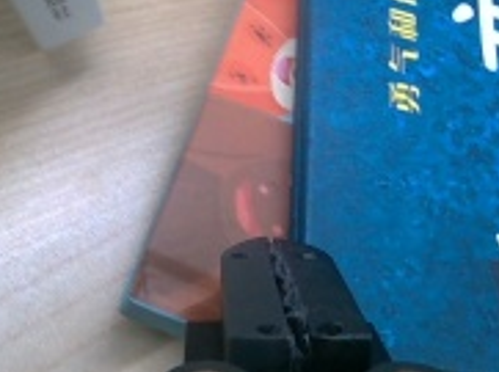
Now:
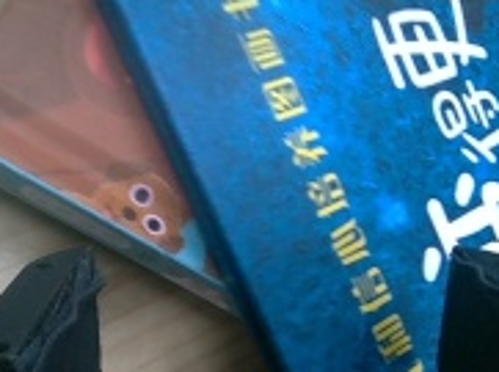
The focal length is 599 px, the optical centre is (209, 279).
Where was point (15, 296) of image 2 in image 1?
on the gripper
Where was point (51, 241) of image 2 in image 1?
hidden
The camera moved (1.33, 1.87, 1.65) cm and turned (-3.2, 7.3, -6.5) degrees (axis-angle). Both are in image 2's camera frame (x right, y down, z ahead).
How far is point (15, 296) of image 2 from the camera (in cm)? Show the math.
Match in image 1: it moves with the camera, so can't triangulate
Depth by eye ≈ 7.4 cm
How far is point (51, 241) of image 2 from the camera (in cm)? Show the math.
Match in image 1: hidden, so can't triangulate
Depth by eye ≈ 11.3 cm
